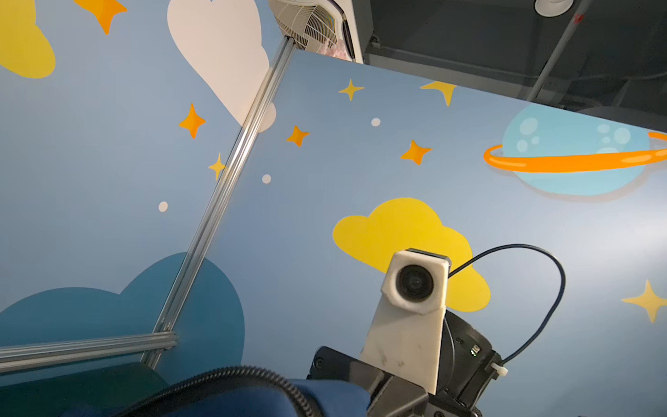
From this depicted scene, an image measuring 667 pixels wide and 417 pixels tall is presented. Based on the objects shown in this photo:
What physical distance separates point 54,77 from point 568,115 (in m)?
0.918

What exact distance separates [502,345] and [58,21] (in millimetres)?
896

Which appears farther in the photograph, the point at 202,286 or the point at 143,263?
the point at 202,286

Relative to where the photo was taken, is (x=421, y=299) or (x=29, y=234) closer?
(x=421, y=299)

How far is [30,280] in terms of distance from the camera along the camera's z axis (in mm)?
455

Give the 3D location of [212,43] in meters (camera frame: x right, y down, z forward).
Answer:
(-0.259, -0.317, 0.673)

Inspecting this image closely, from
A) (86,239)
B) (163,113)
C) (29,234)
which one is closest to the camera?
(29,234)

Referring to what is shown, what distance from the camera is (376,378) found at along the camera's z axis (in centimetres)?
17.5

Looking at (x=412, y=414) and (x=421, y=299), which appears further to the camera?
(x=421, y=299)

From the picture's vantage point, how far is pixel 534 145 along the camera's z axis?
0.724 m

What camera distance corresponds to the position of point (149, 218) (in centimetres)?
64.2

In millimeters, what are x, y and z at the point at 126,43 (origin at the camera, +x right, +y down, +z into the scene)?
(-348, -255, 517)

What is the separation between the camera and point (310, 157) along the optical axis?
2.664 feet

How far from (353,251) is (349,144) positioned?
0.246 meters

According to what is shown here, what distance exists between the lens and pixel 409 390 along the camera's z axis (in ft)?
0.556

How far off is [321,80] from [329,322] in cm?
57.2

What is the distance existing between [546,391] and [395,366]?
1.892 ft

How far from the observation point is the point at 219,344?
72.8cm

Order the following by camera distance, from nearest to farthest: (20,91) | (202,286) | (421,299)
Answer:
(421,299) → (20,91) → (202,286)

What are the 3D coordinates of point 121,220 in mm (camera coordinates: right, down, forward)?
(-435, 22, 583)

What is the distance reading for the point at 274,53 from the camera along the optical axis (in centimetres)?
86.1

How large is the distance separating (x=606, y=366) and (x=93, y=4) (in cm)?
101.6

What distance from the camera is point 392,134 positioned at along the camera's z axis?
2.579ft
